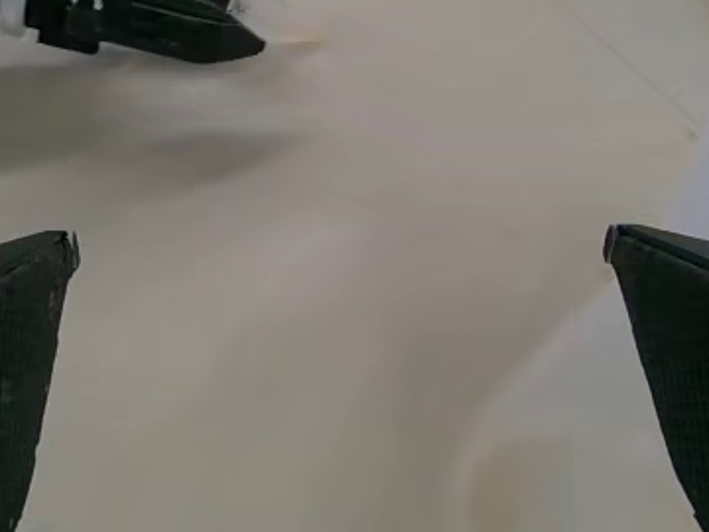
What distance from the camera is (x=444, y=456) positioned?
0.758 feet

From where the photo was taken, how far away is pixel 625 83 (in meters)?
0.474

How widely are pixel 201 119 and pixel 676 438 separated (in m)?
0.309

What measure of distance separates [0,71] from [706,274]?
373mm

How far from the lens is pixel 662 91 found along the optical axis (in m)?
0.469

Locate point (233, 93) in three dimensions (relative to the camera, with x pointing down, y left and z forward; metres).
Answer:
(-0.088, 0.062, 0.386)

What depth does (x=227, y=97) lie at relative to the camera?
1.258 feet

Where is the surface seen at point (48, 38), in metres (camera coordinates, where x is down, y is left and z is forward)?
(-0.105, 0.141, 0.342)

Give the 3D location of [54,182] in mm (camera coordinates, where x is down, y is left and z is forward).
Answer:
(-34, 124, 311)

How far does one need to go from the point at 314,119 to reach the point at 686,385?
308mm

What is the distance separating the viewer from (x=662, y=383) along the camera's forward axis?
0.303 feet

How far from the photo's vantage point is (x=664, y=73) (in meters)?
0.496

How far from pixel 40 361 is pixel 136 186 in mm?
239

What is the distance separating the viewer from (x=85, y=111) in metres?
0.356

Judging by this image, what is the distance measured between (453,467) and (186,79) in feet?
0.822

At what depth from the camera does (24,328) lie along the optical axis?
0.083m

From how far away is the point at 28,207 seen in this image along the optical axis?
296 millimetres
